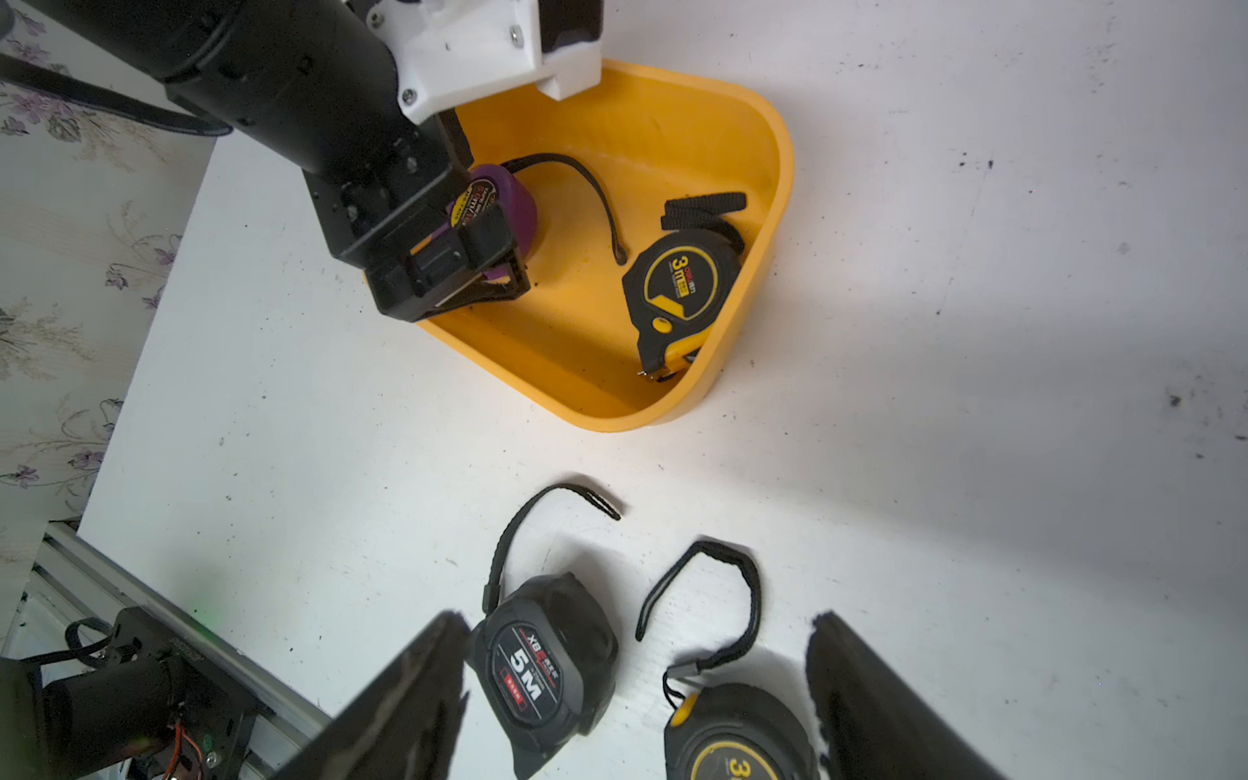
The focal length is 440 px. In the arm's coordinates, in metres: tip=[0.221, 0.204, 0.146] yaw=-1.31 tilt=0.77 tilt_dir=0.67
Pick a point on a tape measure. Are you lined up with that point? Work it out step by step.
Tape measure: pixel (678, 280)
Where the gripper would land if lowered vertically: (727, 560)
Offset right in the image ≈ -0.015 m
Offset up in the image ≈ 0.128 m
Image right, in the arm's axes = (cos(yaw), sin(yaw)) = (cos(-1.31), sin(-1.31)) = (0.258, -0.966)
Image up, in the arm's axes = (-sin(yaw), cos(yaw)) = (0.966, 0.258)
Move = offset right * image right + offset up * image up = -0.015 * (0.258, -0.966) + 0.128 * (0.966, 0.258) = (0.120, 0.048) m
Target = tip + move = (0.221, 0.204) + (0.120, 0.048) = (0.341, 0.252) m
Length of the move = sqrt(0.120^2 + 0.048^2) = 0.129 m
Lined up (within 0.02 m)? 0.129 >= 0.02, so no
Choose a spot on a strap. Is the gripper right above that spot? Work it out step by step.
Strap: pixel (587, 494)
Where the gripper would land if lowered vertically: (727, 560)
Offset right in the image ≈ -0.075 m
Offset up in the image ≈ 0.029 m
Image right, in the arm's axes = (cos(yaw), sin(yaw)) = (cos(-1.31), sin(-1.31)) = (0.258, -0.966)
Image up, in the arm's axes = (-sin(yaw), cos(yaw)) = (0.966, 0.258)
Move = offset right * image right + offset up * image up = -0.075 * (0.258, -0.966) + 0.029 * (0.966, 0.258) = (0.009, 0.080) m
Target = tip + move = (0.221, 0.204) + (0.009, 0.080) = (0.230, 0.284) m
Length of the move = sqrt(0.009^2 + 0.080^2) = 0.081 m
Lined up (within 0.02 m)? 0.081 >= 0.02, so no
